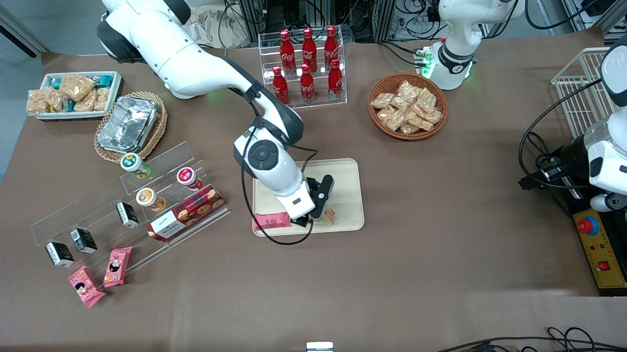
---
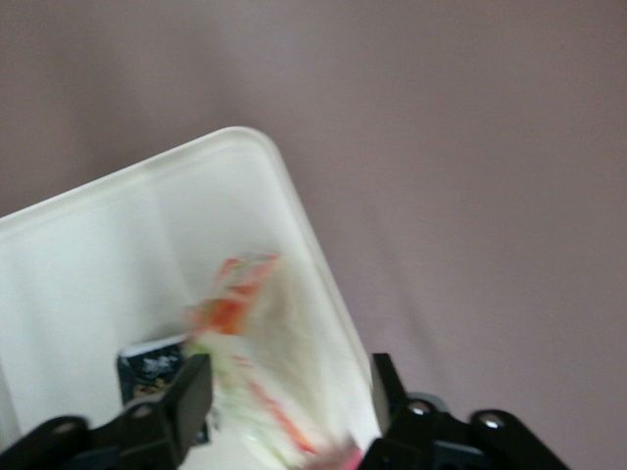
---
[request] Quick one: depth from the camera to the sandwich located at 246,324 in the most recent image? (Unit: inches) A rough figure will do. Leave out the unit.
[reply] 10
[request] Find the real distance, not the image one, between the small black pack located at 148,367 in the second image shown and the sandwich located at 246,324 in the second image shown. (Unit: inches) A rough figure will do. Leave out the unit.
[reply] 3
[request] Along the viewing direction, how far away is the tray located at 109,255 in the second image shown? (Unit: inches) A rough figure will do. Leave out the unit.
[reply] 11
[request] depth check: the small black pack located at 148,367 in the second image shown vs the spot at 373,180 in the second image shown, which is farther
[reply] spot at 373,180 in the second image shown
